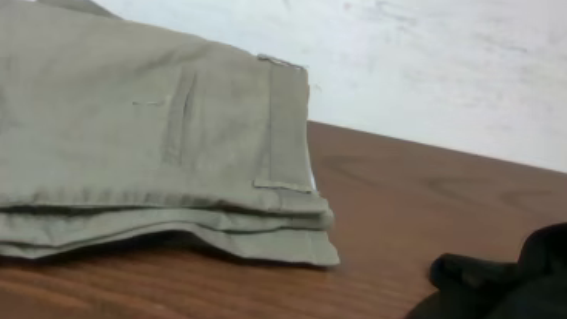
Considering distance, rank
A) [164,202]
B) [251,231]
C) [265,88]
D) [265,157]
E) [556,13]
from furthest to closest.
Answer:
[556,13] → [265,88] → [265,157] → [251,231] → [164,202]

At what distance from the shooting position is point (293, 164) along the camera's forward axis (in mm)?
409

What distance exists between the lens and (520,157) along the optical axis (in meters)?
0.625

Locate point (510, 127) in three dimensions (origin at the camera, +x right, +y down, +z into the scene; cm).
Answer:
(28.6, -4.1, 60.9)

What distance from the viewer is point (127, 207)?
32.8 cm

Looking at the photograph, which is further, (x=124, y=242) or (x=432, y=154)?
(x=432, y=154)

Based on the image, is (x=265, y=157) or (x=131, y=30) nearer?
(x=265, y=157)

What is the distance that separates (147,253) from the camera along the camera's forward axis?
36.7 centimetres

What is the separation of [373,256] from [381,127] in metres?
0.252

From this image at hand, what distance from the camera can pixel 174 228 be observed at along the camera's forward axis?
329 millimetres

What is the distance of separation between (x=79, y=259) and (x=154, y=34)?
226mm

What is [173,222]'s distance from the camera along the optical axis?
330mm

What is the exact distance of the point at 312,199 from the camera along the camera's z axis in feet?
1.245

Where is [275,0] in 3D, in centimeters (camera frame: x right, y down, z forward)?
(-0.7, -17.4, 57.0)

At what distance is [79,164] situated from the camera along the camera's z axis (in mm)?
333

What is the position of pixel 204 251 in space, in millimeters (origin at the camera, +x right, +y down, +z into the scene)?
(-58, 70, 378)

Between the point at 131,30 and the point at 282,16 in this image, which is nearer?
the point at 131,30

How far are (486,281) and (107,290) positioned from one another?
0.901 feet

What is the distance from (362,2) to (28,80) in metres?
0.342

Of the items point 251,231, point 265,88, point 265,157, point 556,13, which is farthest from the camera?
point 556,13

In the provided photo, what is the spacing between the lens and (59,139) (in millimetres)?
355

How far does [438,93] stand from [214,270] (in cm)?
37.0

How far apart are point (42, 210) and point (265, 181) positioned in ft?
0.484
